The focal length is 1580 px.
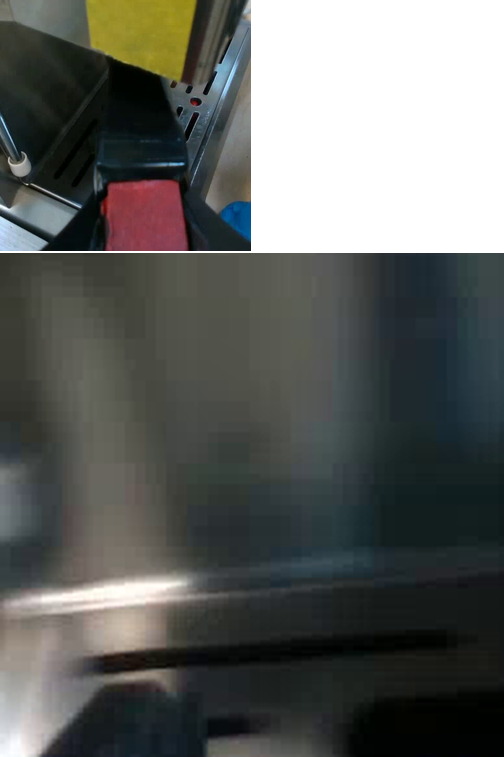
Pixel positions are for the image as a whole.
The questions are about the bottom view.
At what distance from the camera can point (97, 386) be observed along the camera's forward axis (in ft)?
0.88

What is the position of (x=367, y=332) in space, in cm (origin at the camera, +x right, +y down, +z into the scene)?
(1.9, -2.8, 25.8)

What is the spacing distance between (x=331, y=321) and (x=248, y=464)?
33 mm

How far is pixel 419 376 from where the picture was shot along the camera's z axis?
0.26 m

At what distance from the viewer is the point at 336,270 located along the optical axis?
251 millimetres

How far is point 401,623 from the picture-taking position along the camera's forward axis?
278mm

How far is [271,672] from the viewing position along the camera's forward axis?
0.28 metres

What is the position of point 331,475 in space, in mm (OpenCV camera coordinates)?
(14, -5, 277)

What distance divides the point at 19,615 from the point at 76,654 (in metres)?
0.02

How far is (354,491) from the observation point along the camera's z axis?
28.0cm

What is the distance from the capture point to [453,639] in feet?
0.90

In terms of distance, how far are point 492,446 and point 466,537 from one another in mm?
21

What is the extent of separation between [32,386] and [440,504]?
7.3 centimetres

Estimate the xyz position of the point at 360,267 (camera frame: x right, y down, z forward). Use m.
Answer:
(0.017, -0.038, 0.250)

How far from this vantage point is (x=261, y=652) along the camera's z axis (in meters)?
0.28

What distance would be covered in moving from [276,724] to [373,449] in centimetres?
4.9

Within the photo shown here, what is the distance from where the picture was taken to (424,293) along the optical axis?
25.3 cm
